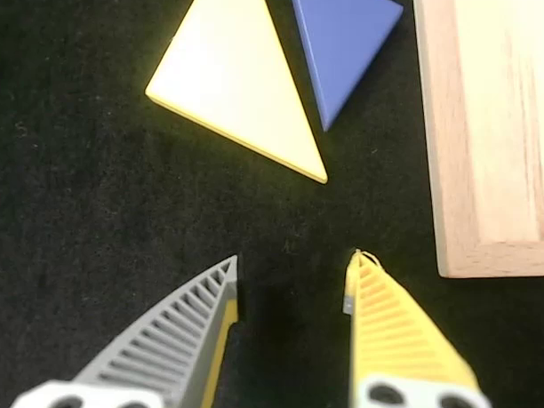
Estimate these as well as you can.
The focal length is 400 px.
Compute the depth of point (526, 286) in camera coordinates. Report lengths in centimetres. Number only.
12.7

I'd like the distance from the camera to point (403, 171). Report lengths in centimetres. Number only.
13.4

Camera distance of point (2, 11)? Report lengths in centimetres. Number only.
15.3

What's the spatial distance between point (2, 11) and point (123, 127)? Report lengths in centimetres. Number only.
7.0

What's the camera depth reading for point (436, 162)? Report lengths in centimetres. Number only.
13.1

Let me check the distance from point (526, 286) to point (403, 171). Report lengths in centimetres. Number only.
5.2

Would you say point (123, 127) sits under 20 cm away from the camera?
yep

